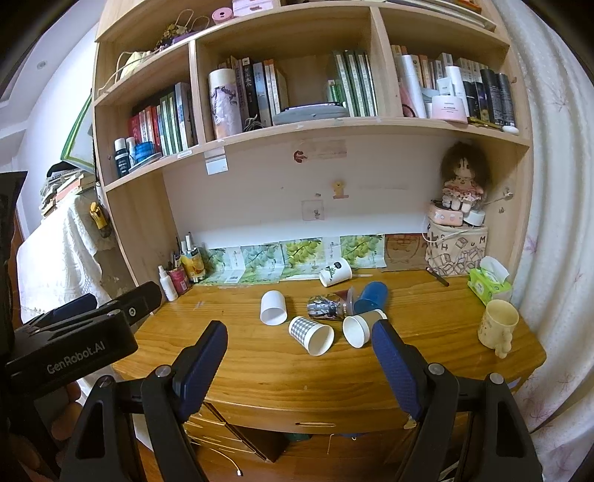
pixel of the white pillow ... Not in the image.
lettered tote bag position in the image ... Not in frame.
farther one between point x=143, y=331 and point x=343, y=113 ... Point x=143, y=331.
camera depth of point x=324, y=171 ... 68.0 cm.
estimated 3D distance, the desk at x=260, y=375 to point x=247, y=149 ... 65.4 cm.
